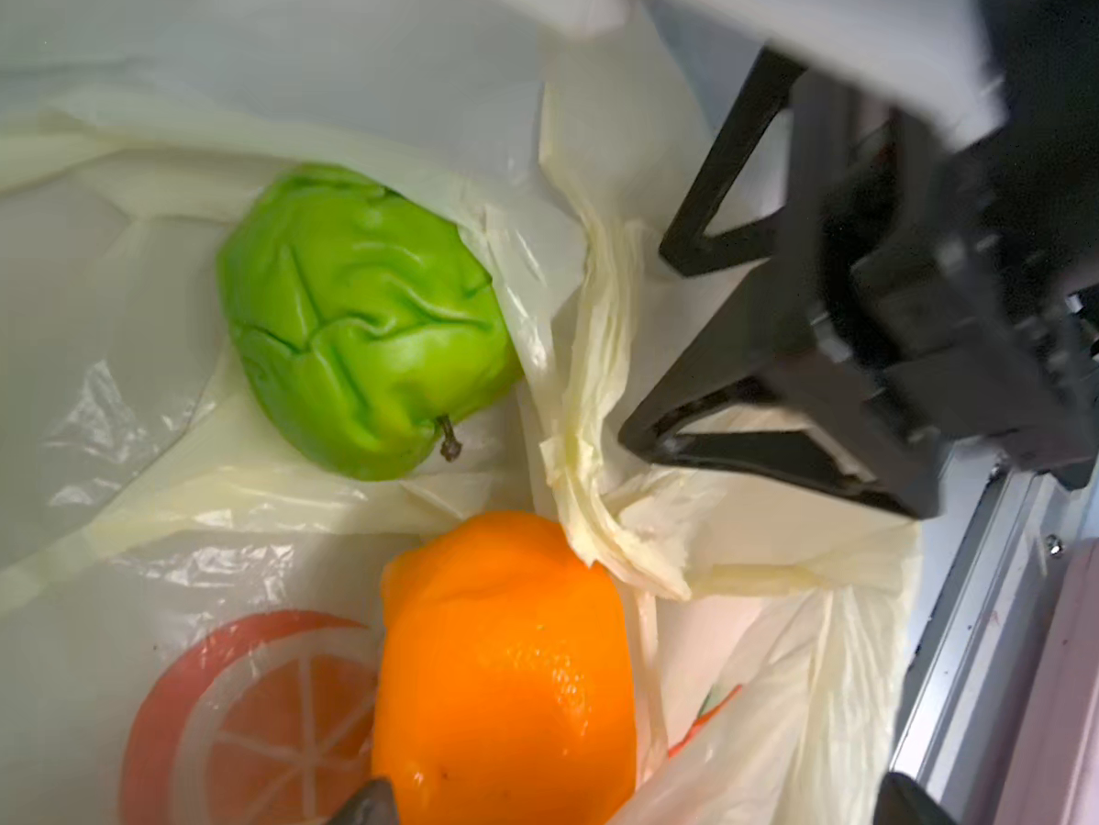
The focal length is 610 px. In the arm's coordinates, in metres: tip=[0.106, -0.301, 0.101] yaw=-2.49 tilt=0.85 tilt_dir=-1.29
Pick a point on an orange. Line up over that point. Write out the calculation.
Orange: pixel (504, 712)
Going straight down, the gripper lands at: (562, 773)
Gap right in the picture ≈ -0.012 m
Gap up in the picture ≈ 0.010 m
Picture right, in the arm's axes = (cos(yaw), sin(yaw)) = (cos(-2.49), sin(-2.49)) = (-0.795, -0.606)
Picture up, in the arm's axes = (-sin(yaw), cos(yaw)) = (0.606, -0.795)
Move = gap right × picture right + gap up × picture up = -0.012 × (-0.795, -0.606) + 0.010 × (0.606, -0.795) = (0.016, -0.001) m
New position = tip + move = (0.106, -0.301) + (0.016, -0.001) = (0.122, -0.302) m
Distance to move = √(0.016² + (-0.001)²) = 0.016 m
Already lined up (within 0.02 m)? 0.016 < 0.02, so yes
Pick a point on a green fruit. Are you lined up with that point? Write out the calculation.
Green fruit: pixel (357, 299)
Going straight down, the gripper lands at: (562, 773)
Gap right in the picture ≈ -0.049 m
Gap up in the picture ≈ 0.092 m
Picture right, in the arm's axes = (cos(yaw), sin(yaw)) = (cos(-2.49), sin(-2.49)) = (-0.795, -0.606)
Picture up, in the arm's axes = (-sin(yaw), cos(yaw)) = (0.606, -0.795)
Move = gap right × picture right + gap up × picture up = -0.049 × (-0.795, -0.606) + 0.092 × (0.606, -0.795) = (0.095, -0.043) m
New position = tip + move = (0.106, -0.301) + (0.095, -0.043) = (0.201, -0.344) m
Distance to move = √(0.095² + (-0.043)²) = 0.104 m
Lined up (within 0.02 m)? 0.104 ≥ 0.02, so no
